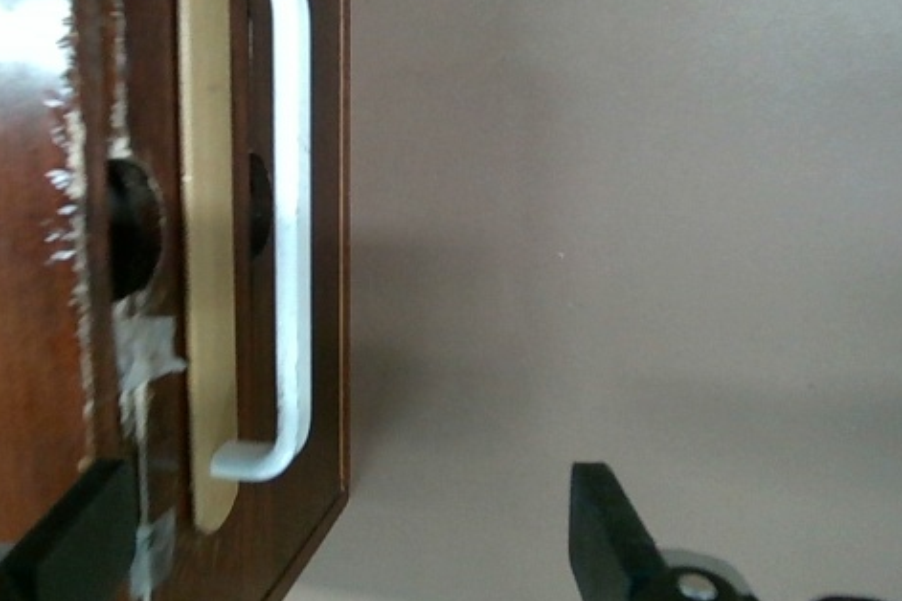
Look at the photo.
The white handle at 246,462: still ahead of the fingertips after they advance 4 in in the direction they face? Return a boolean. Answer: false
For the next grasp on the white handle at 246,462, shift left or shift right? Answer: left
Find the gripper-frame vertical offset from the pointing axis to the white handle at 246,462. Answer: down: 0.8 in
